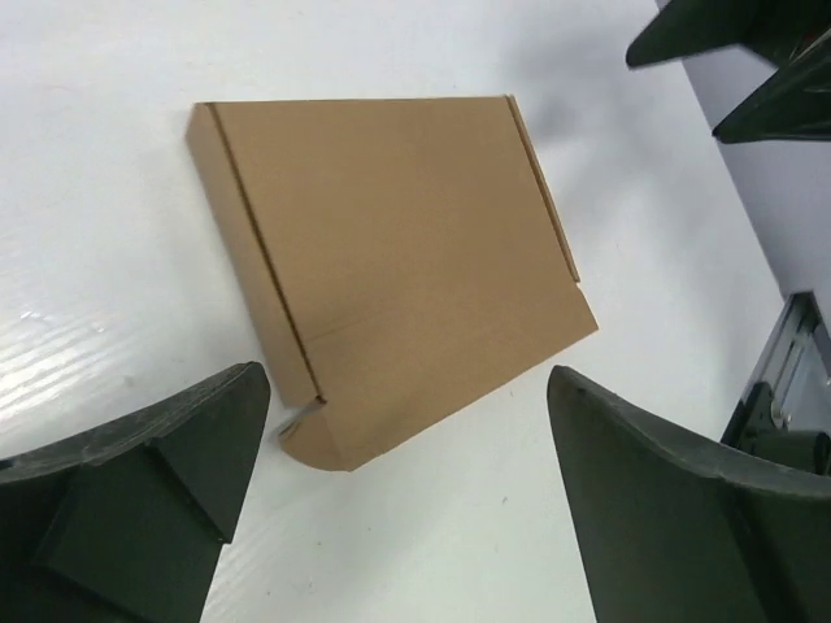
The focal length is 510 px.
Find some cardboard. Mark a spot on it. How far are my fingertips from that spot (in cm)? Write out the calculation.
Where the fingertips would meet: pixel (405, 371), depth ≈ 15.0 cm
Cardboard: pixel (391, 227), depth ≈ 24.8 cm
Ahead = object depth − fingertip depth = 24.8 − 15.0 = 9.8 cm
Right of the fingertips ≈ -1.0 cm
Down from the fingertips ≈ -5.9 cm
Distance = √(ahead² + right² + down²) = √(9.8² + (-1.0)² + (-5.9)²) = 11.5 cm
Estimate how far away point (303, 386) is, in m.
0.209
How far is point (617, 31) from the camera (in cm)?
50.5
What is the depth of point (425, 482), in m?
0.270
